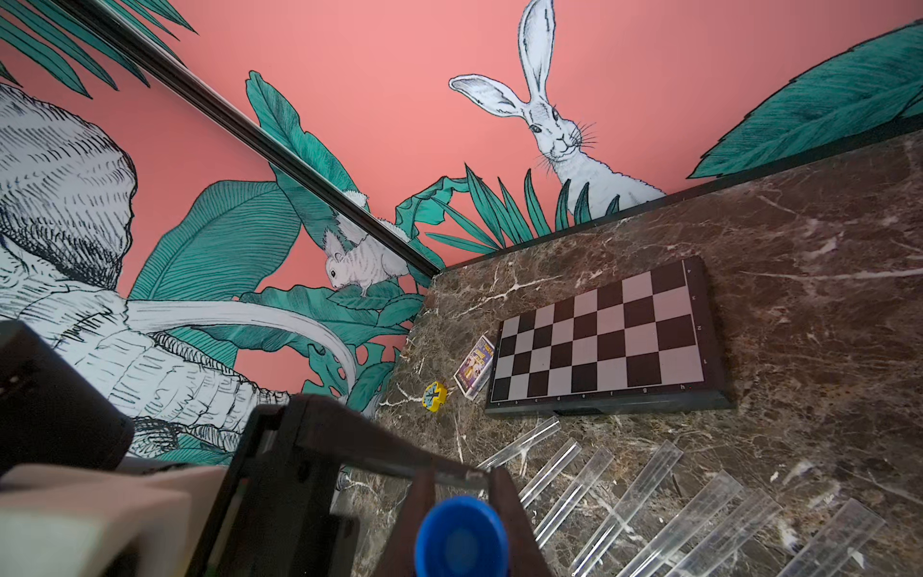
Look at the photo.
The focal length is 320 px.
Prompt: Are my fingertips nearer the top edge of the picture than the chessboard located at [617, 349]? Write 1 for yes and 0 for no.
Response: 0.

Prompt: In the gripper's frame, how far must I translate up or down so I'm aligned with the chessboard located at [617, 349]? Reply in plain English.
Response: It's 118 mm down in the gripper's frame.

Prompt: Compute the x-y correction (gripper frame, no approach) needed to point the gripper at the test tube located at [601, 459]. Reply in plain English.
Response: The gripper should go 149 mm to the right and 204 mm down.

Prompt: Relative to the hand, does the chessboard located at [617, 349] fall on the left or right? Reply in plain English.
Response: Right, no doubt.

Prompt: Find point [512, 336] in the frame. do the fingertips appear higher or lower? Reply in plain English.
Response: In the frame, the fingertips appear lower than point [512, 336].

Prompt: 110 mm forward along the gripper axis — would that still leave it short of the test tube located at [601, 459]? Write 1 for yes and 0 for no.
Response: 1

